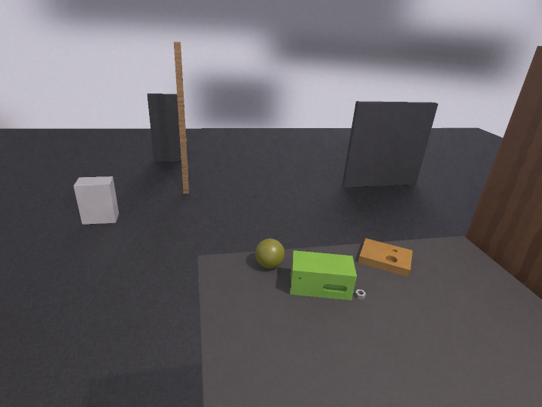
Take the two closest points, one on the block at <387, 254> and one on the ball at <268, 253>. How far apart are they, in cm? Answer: 19
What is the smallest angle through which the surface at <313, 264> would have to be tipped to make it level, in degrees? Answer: 0
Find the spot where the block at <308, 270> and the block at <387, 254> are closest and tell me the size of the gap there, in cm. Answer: 8
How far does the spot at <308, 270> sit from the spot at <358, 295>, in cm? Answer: 13
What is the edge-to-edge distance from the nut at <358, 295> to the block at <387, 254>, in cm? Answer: 11
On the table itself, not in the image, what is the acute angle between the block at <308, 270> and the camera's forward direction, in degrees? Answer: 87
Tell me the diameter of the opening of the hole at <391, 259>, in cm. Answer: 3
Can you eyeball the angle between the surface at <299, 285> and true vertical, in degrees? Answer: 0
